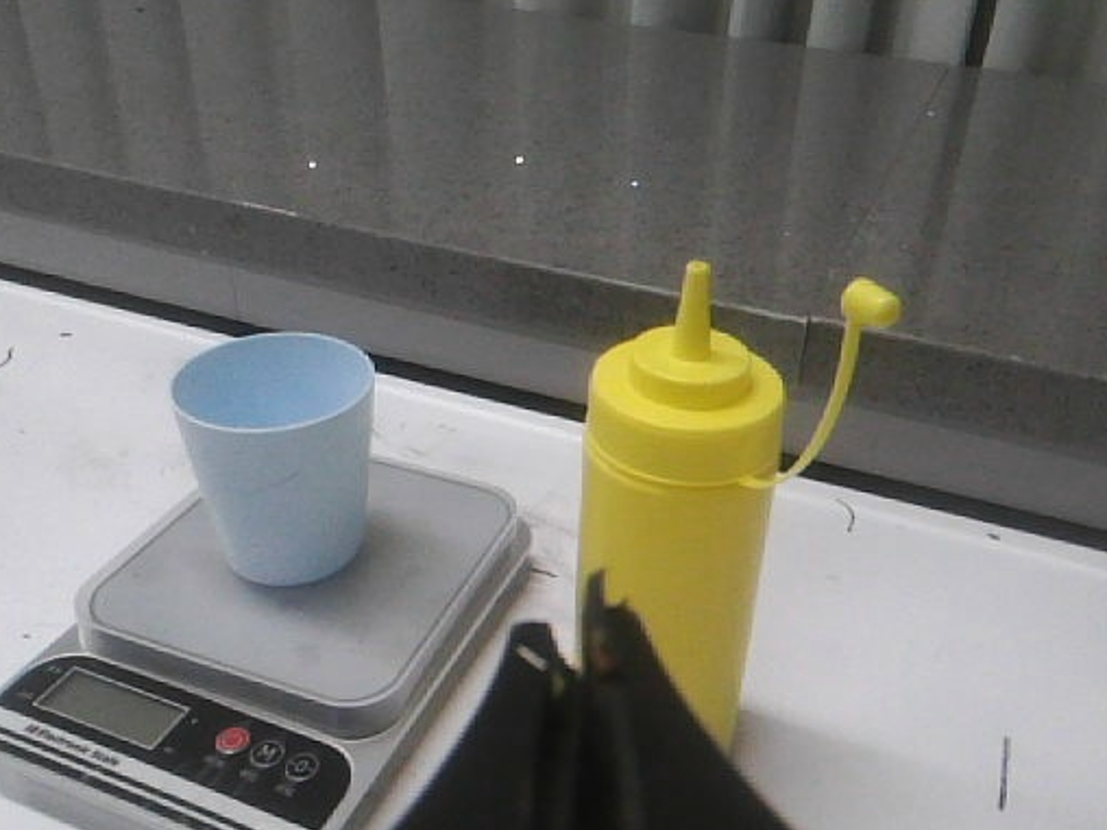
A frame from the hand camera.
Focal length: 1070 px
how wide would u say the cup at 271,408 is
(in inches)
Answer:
2.6 inches
